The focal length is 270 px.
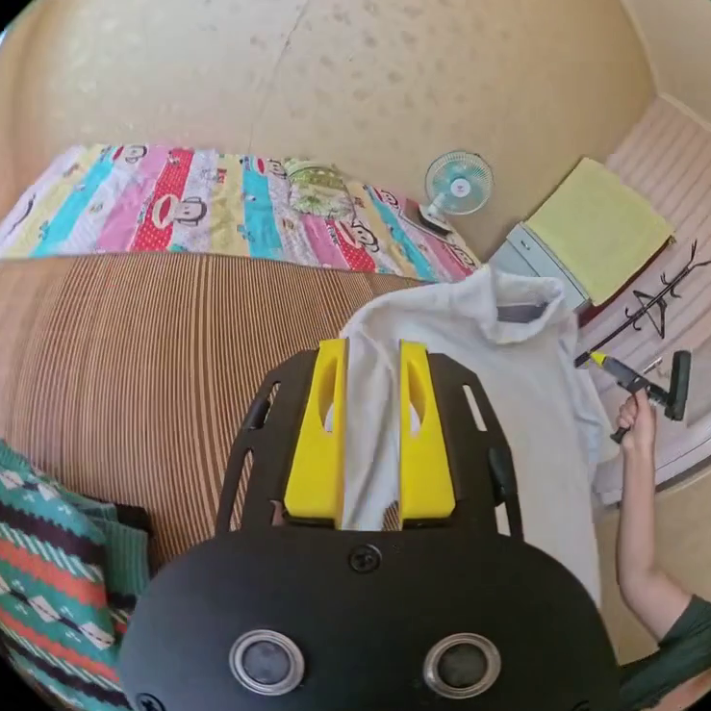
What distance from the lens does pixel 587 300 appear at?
6.107 ft

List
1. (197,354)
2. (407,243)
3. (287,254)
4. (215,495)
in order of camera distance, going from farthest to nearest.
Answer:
(407,243), (287,254), (197,354), (215,495)

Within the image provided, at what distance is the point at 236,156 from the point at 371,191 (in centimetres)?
92.1

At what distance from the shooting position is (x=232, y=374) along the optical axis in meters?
0.61

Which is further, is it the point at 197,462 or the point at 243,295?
the point at 243,295

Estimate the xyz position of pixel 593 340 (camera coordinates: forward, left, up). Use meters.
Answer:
(2.240, -2.580, 0.151)

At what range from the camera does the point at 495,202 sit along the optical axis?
2.06 m

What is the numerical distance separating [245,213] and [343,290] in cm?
55.1

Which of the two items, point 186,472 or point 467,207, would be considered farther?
point 467,207

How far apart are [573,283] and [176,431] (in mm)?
2912

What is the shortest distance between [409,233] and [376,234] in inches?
12.00

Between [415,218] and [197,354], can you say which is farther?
[415,218]

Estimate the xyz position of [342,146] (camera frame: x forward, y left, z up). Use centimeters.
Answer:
(141.7, 11.2, 131.9)

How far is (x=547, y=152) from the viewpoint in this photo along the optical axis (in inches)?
63.64

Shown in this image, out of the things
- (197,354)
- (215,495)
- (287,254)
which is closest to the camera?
(215,495)

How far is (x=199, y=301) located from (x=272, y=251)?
37.0cm

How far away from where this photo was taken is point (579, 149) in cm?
157.4

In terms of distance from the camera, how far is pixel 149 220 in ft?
2.43

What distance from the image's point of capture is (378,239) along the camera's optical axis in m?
1.32

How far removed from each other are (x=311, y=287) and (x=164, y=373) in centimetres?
54.7

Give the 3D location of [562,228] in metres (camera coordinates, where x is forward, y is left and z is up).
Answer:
(2.033, -2.058, 1.277)

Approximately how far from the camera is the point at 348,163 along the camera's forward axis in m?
1.53

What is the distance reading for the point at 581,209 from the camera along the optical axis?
6.014 feet
